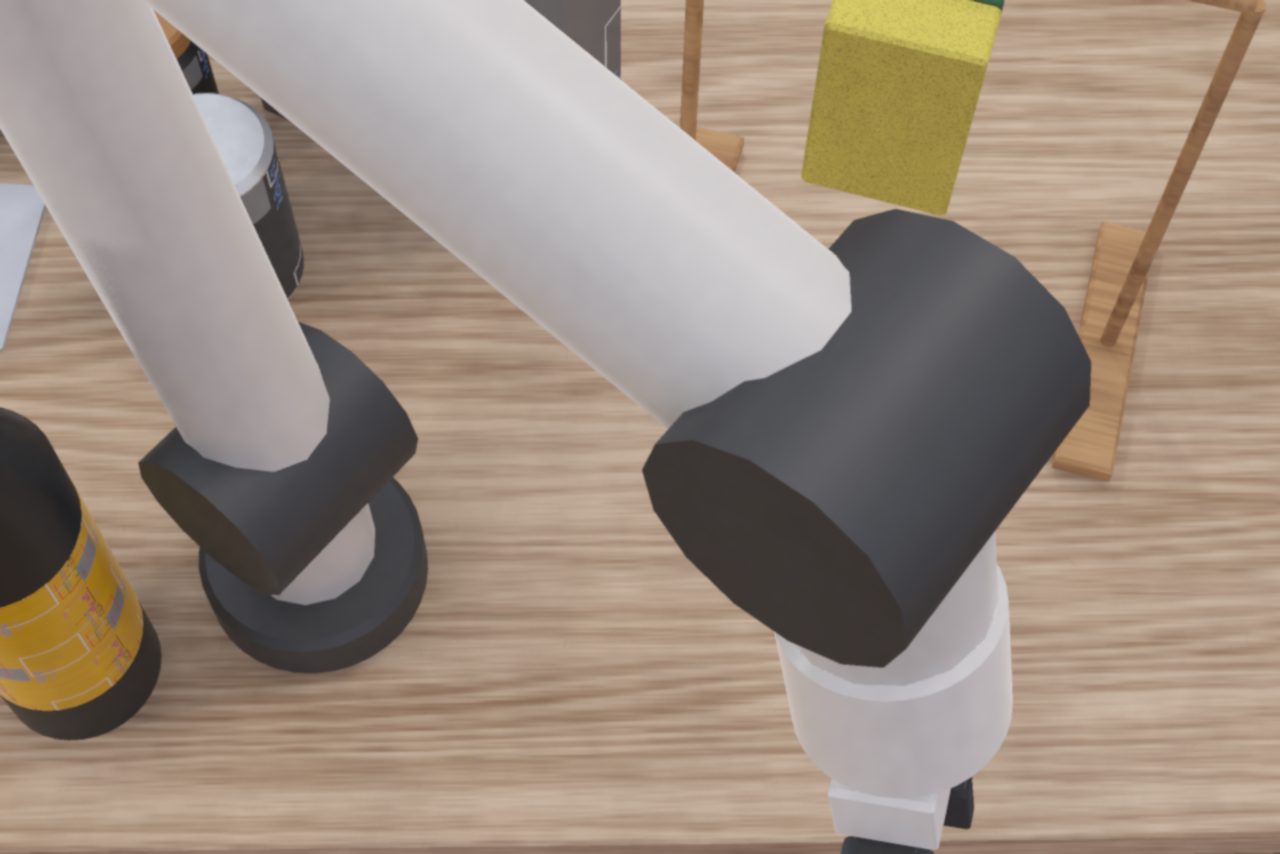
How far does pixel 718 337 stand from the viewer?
443 millimetres

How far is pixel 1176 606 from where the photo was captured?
89.0cm

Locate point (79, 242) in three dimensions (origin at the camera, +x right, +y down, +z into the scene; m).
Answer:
(-0.201, -0.066, 0.637)

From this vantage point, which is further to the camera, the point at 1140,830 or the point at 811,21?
the point at 811,21

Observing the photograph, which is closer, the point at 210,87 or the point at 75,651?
the point at 75,651

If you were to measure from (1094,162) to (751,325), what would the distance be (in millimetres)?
646

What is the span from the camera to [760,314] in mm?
443

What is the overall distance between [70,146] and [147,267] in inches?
2.43

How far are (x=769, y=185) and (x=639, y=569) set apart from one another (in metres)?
0.255

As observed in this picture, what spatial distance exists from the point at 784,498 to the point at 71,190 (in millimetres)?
311

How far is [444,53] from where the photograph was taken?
442 mm

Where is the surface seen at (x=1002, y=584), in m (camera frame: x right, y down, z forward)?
(0.106, 0.046, 0.522)

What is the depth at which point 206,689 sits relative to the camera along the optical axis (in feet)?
2.830

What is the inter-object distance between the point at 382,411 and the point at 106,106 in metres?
0.219

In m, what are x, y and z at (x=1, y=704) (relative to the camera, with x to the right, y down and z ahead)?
(-0.308, 0.134, 0.858)

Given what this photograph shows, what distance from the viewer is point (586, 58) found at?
460mm

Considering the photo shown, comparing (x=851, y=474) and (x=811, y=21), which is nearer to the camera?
(x=851, y=474)

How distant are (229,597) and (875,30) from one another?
0.398m

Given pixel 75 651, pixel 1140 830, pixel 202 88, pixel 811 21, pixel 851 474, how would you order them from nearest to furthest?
pixel 851 474, pixel 75 651, pixel 1140 830, pixel 202 88, pixel 811 21

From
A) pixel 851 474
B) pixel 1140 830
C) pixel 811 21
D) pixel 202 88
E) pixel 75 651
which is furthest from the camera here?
pixel 811 21

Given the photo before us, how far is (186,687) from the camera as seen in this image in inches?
33.97

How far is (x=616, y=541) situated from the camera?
35.63 inches

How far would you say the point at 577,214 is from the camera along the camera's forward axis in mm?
442
